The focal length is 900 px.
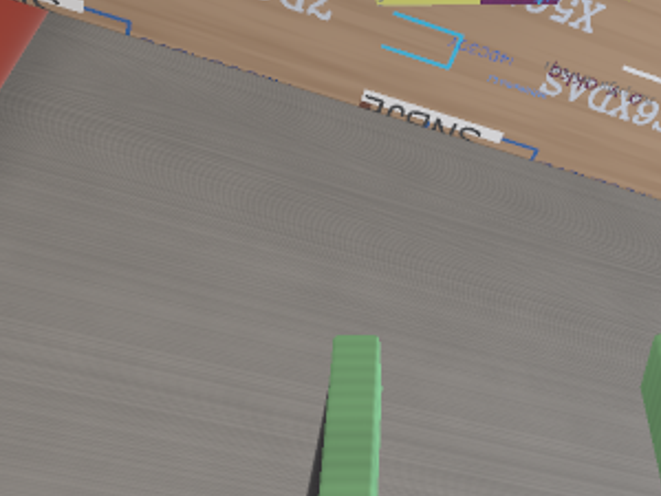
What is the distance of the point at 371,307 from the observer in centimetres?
59.4

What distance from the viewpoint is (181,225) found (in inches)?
23.57

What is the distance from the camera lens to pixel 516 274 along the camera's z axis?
65.8cm

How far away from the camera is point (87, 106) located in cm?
65.4

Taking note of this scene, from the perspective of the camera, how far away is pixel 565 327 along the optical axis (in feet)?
2.075

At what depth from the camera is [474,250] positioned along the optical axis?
2.178ft

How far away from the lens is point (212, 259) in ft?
1.922

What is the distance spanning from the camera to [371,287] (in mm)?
607
